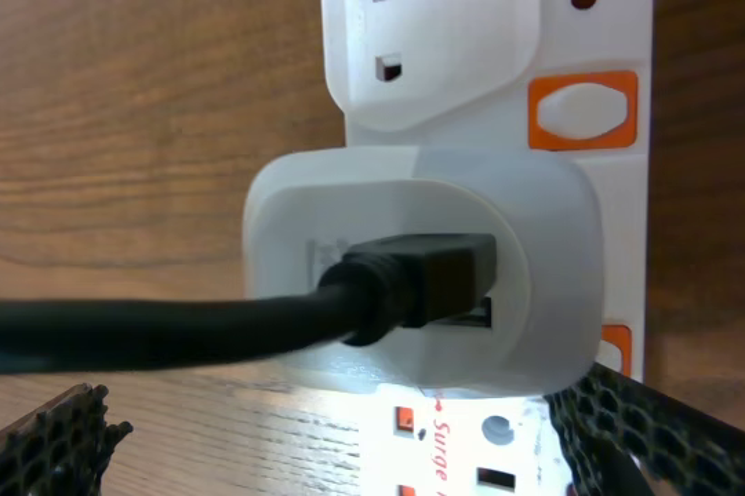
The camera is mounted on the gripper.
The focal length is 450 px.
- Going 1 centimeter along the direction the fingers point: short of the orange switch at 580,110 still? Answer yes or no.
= Yes.
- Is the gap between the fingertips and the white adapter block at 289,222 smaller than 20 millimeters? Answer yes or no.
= No.
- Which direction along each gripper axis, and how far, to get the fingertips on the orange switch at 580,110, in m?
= right 0.06; up 0.06; forward 0.03
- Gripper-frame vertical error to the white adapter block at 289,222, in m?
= up 0.04
